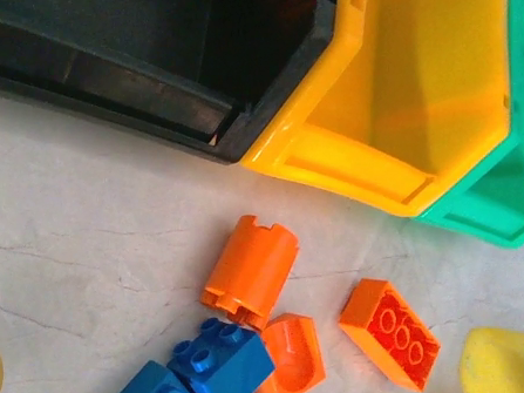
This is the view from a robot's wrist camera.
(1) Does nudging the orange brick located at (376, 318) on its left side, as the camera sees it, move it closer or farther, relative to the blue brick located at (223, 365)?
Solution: farther
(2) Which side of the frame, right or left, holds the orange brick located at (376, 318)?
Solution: right
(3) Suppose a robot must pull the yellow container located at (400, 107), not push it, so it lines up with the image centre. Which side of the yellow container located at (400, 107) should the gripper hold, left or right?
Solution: left
